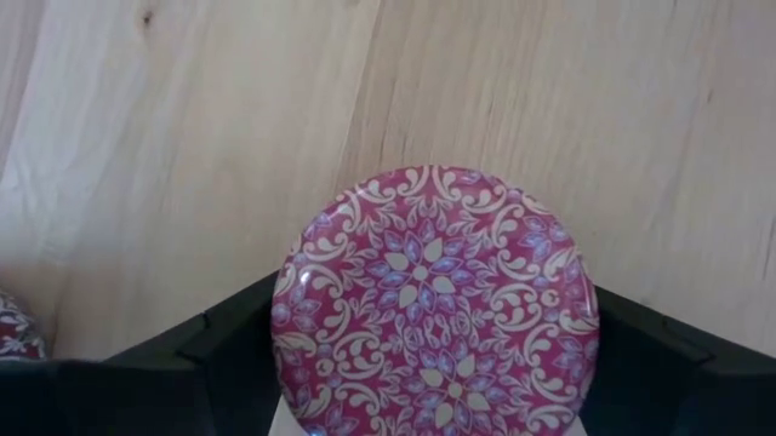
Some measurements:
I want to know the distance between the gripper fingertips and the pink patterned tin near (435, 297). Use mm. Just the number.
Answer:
34
